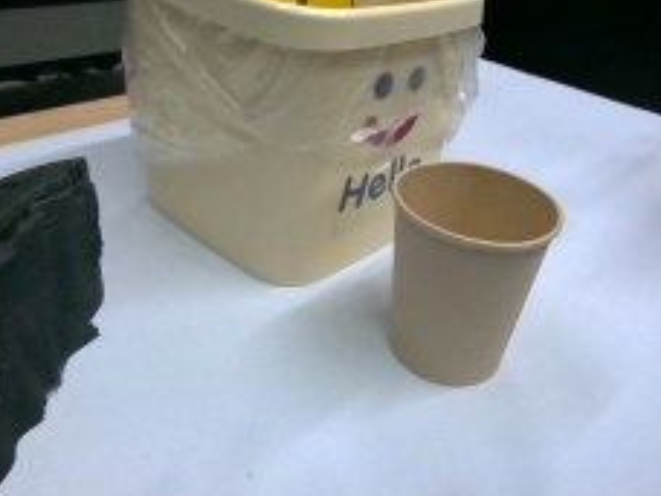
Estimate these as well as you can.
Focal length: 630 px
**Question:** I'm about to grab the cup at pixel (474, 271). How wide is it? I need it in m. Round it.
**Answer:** Something like 0.06 metres.

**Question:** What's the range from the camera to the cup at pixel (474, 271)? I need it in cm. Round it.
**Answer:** Roughly 24 centimetres.

